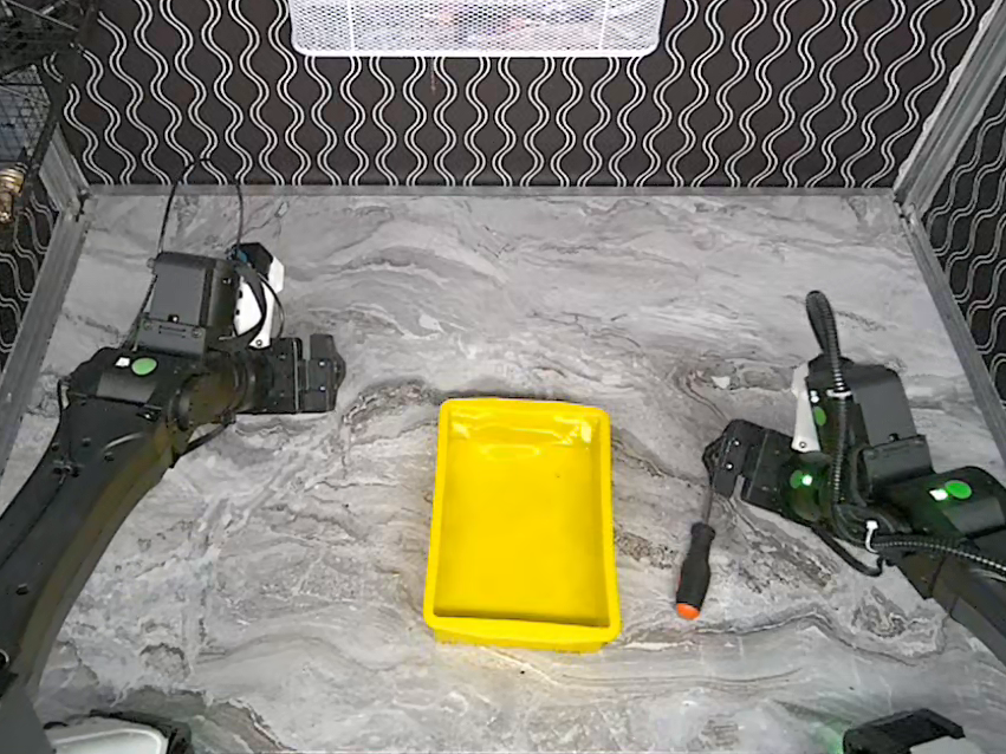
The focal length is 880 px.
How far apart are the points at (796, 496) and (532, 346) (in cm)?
41.1
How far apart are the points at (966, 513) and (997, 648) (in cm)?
7.9
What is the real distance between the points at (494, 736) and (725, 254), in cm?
66.6
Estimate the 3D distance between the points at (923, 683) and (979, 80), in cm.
70.9
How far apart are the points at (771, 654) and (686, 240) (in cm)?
52.8
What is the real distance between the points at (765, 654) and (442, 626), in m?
0.318
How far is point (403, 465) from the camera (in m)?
0.971
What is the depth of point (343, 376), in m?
0.812
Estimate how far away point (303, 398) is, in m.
0.743
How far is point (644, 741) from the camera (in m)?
0.799
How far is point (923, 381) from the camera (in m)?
1.042
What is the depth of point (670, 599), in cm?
87.8
